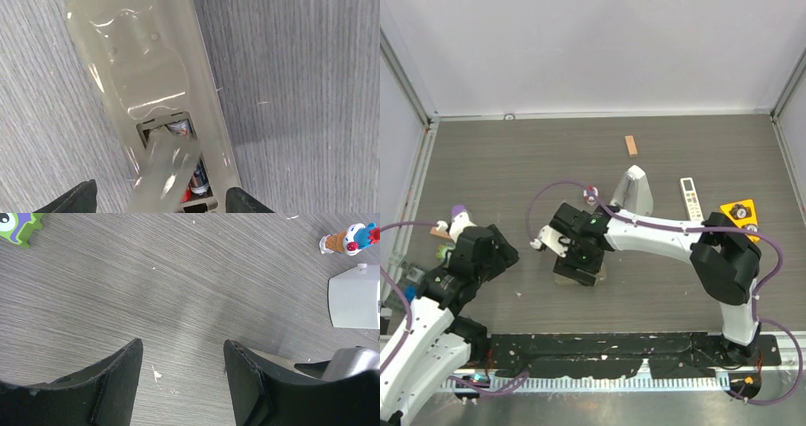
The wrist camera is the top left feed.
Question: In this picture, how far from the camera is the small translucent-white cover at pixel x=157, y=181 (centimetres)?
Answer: 15.0 cm.

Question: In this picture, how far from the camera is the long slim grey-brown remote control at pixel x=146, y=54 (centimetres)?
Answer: 12.6 cm.

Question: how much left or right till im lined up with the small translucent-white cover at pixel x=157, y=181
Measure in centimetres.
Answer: Left 0.1 cm.

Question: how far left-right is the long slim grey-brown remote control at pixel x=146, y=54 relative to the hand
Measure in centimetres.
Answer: Left 0.5 cm.

